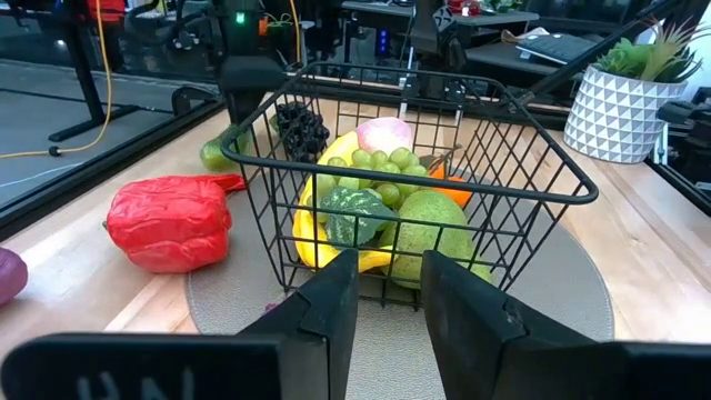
Q: Quick one: fingertip distance to the curved yellow toy banana?
A: 32 cm
B: 22 cm
C: 15 cm
A: C
